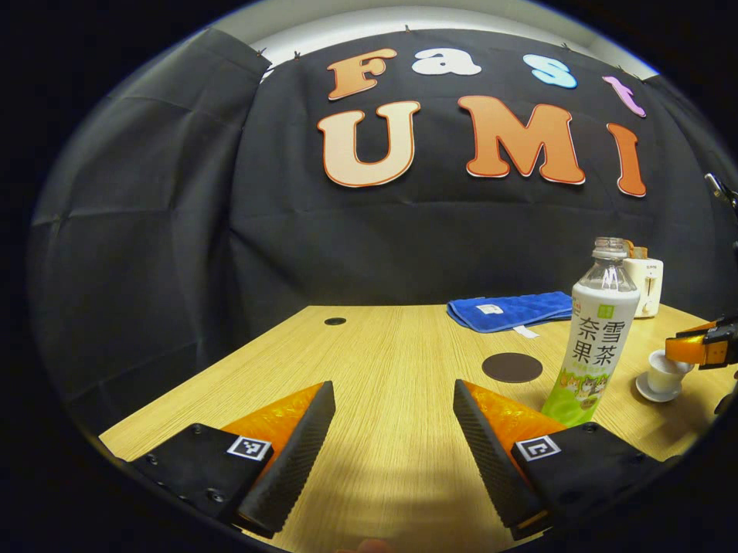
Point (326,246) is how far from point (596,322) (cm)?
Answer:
68.6 cm
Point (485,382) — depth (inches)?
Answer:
11.3 in
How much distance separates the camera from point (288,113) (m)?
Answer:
0.675 m
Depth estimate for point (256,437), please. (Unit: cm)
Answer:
7.7 cm
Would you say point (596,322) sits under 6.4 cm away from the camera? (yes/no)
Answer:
No
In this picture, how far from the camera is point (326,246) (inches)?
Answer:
28.5 in
